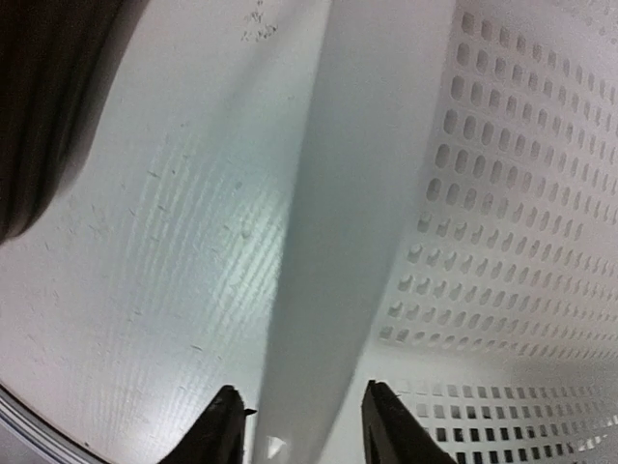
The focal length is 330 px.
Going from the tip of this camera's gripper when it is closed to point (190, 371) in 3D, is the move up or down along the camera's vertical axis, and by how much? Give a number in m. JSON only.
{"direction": "down", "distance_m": 0.039}

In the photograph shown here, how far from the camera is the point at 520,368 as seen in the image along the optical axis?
176 millimetres

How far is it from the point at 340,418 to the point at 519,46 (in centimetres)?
24.1

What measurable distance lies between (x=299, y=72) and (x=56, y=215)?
166 millimetres

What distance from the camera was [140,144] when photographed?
0.491ft

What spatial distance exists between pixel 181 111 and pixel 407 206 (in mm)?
116

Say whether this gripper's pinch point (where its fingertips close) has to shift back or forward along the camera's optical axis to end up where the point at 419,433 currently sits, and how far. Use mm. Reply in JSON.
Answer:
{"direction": "back", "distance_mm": 29}

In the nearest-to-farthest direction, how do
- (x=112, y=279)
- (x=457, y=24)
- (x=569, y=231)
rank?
1. (x=457, y=24)
2. (x=569, y=231)
3. (x=112, y=279)

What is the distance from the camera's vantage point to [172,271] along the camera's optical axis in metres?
0.172

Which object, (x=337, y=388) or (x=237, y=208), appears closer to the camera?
(x=237, y=208)

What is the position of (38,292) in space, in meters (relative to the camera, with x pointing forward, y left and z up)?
(0.191, 0.197, -0.044)

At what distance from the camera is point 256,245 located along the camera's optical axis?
16.2 cm

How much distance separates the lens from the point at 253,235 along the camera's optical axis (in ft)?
0.527

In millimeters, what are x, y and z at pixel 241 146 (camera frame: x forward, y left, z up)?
(147, 28, 40)

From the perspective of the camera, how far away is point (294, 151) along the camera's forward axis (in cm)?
14.6

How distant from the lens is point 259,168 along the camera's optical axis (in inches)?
5.89

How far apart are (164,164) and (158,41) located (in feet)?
0.205

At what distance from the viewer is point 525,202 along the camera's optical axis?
14.3cm

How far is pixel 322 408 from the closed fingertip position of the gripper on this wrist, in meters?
0.120

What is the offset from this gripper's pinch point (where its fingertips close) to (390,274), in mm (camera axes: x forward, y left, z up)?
(67, -43, 31)

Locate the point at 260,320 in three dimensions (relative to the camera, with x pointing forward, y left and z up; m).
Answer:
(0.177, 0.023, -0.048)

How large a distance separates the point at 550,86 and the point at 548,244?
84 millimetres

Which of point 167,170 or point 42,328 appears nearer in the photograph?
point 167,170

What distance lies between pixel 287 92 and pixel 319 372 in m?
0.153

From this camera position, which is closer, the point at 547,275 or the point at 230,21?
the point at 230,21

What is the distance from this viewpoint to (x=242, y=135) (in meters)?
0.145

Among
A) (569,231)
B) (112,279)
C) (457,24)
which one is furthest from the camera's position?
(112,279)
